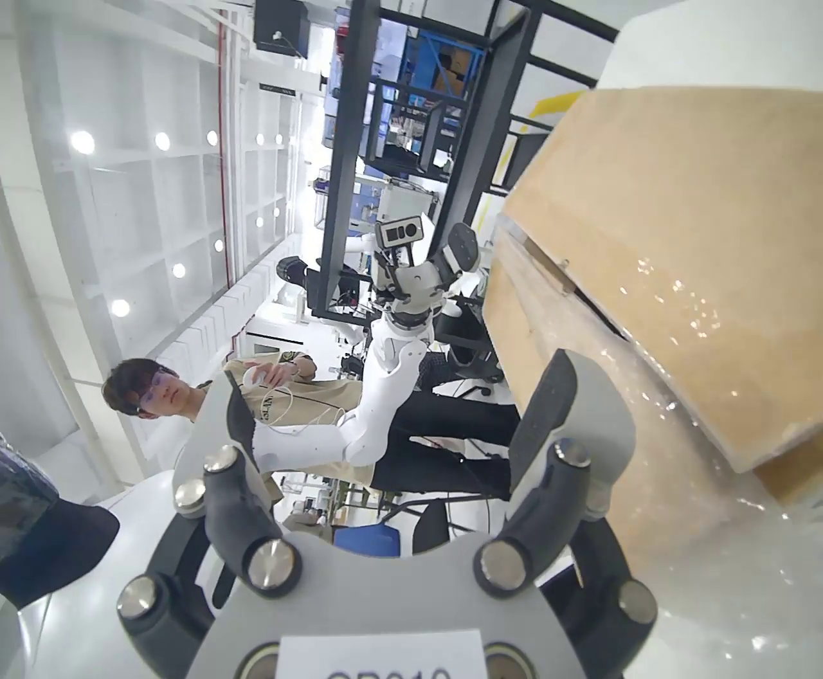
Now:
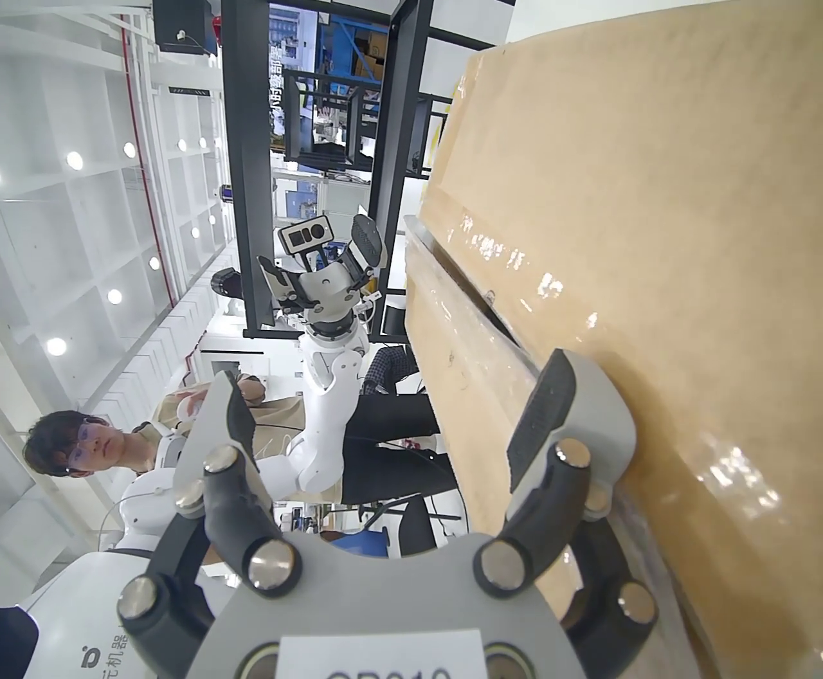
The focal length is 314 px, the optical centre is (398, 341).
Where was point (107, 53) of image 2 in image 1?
[204, 44]
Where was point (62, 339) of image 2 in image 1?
[126, 302]
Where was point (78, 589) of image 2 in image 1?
[163, 502]
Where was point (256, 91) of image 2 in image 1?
[360, 96]
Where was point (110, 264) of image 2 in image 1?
[180, 240]
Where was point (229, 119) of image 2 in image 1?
[338, 119]
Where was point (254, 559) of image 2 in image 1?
on the gripper
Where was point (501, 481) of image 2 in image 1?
hidden
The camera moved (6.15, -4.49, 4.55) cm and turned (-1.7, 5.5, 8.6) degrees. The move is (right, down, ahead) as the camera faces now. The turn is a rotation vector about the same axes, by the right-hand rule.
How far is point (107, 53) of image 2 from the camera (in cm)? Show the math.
Same point in image 1: (204, 44)
Lens distortion: too large to triangulate
Estimated depth ~ 330.0 cm
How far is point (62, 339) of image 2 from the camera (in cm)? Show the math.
Same point in image 1: (126, 302)
Lens distortion: too large to triangulate
Estimated depth ~ 337.9 cm
